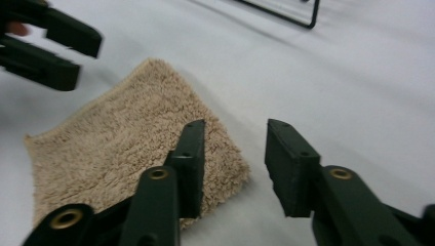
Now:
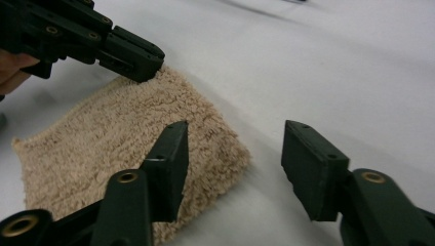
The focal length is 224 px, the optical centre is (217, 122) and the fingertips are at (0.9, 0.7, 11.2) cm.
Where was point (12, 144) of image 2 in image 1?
[23, 139]
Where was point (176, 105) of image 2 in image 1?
[183, 114]
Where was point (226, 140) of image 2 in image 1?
[229, 154]
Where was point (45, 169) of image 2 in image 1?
[54, 166]
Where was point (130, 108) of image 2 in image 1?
[140, 115]
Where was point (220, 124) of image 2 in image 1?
[224, 139]
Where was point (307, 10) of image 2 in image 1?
[311, 38]
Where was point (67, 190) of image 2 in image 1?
[75, 187]
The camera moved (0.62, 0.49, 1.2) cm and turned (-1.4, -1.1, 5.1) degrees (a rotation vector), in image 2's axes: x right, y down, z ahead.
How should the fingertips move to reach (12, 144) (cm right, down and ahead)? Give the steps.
Same point in image 1: (23, 139)
Lens distortion: small
Without the rotation = (23, 139) rotated by (1.4, 1.1, -5.1) degrees = (33, 150)
Shift in x = 33 - 12 = 21 px
Pixels from centre = 33 - 217 = -184 px
Depth = (focal length * move right - pixels from centre * move ahead) / shift = (224 * 0.62 - (-184) * 1.2) / 21 = (138.88 - (-220.8)) / 21 = 359.68 / 21 = 17.1 cm
Right of the camera ≈ -15.8 cm
Down from the camera ≈ 1.6 cm
Offset = (right, down, depth) - fingertips = (-15.8, 1.6, 17.1) - (0.9, 0.7, 11.2) = (-16.7, 0.9, 5.9) cm
Between the fingers? no
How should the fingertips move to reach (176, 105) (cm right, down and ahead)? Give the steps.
Same point in image 1: (183, 114)
Lens distortion: small
Without the rotation = (183, 114) rotated by (1.4, 1.1, -5.1) degrees = (187, 111)
Shift in x = 187 - 176 = 11 px
Pixels from centre = 187 - 217 = -30 px
Depth = (focal length * move right - pixels from centre * move ahead) / shift = (224 * 0.62 - (-30) * 1.2) / 11 = (138.88 - (-36)) / 11 = 174.88 / 11 = 15.9 cm
Right of the camera = (x - centre x) * depth / focal length = (176 - 217) * 15.9 / 224 = -2.9 cm
Down from the camera = (y - centre y) * depth / focal length = (105 - 122) * 15.9 / 224 = -1.2 cm
Offset = (right, down, depth) - fingertips = (-2.9, -1.2, 15.9) - (0.9, 0.7, 11.2) = (-3.8, -1.9, 4.7) cm
Between the fingers? no
